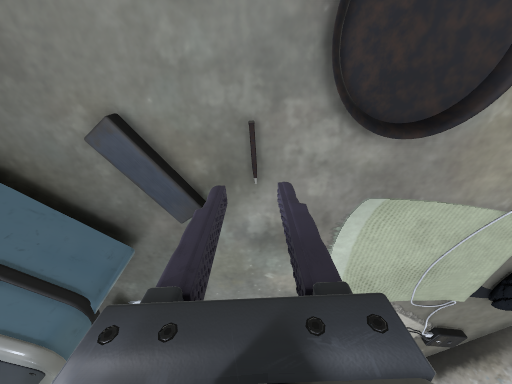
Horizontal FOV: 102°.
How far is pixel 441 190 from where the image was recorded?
37.2 centimetres

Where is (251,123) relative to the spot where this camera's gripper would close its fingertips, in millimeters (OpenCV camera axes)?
(-3, -100, 133)

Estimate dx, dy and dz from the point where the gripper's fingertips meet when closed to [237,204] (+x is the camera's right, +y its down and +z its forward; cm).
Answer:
(-3.1, 2.2, 21.5)

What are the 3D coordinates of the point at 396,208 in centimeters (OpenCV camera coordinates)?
(25.5, 3.0, 37.8)

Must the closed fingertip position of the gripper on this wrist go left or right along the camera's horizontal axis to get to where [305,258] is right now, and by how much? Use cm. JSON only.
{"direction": "right", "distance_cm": 2.4}

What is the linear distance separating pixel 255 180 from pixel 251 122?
96mm

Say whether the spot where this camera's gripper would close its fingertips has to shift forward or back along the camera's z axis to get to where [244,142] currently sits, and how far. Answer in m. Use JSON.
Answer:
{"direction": "forward", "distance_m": 0.156}

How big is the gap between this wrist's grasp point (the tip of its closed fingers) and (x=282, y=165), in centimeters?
18.8

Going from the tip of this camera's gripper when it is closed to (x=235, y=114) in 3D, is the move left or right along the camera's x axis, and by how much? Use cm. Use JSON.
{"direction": "left", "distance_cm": 2.7}

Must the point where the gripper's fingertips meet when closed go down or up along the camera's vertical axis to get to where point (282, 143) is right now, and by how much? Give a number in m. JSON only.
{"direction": "up", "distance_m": 0.077}

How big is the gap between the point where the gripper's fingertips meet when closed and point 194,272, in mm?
93

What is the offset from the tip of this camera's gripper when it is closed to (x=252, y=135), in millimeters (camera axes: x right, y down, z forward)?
(-2, -85, 142)

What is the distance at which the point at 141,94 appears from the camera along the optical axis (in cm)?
28.9

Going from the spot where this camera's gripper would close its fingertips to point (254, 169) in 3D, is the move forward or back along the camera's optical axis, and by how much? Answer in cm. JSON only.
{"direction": "forward", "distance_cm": 17.2}

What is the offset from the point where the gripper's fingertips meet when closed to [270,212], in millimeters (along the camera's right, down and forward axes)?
(31, 38, 225)

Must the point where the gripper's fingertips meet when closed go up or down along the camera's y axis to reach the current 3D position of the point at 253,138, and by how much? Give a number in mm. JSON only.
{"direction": "up", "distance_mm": 81}

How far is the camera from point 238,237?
42.4 cm

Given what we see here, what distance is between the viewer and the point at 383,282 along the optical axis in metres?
0.483
